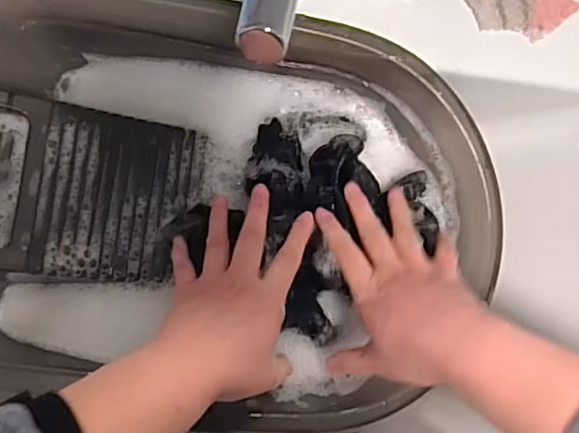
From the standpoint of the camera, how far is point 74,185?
0.438 m

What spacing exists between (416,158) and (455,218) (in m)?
0.065

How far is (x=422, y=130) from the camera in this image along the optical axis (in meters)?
0.499

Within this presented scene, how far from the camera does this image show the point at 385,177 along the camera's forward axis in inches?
20.22

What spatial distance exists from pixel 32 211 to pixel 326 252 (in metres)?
0.229

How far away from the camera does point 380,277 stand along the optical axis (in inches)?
16.60

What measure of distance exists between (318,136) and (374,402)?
23.6 cm

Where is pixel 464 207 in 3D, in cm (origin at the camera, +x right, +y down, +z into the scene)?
(15.0, -0.8, 49.1)

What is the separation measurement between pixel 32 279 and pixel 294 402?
0.793 ft

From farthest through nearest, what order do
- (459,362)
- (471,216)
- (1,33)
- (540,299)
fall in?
1. (540,299)
2. (471,216)
3. (1,33)
4. (459,362)

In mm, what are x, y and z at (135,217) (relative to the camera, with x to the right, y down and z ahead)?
(-128, 1, 460)

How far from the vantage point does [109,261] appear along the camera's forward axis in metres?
0.449

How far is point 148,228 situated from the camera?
18.29 inches

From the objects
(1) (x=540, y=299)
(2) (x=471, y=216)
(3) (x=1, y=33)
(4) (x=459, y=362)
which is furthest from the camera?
(1) (x=540, y=299)

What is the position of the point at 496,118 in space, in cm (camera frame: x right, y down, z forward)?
(20.7, -9.9, 56.9)

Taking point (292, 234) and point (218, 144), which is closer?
point (292, 234)

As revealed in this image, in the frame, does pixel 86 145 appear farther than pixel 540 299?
No

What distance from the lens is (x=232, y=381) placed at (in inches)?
13.63

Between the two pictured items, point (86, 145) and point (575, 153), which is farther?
point (575, 153)

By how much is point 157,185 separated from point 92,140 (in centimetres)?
6.4

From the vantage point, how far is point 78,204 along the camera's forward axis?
0.439m

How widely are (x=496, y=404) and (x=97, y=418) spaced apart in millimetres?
220

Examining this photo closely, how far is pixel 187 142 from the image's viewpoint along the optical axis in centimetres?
48.6
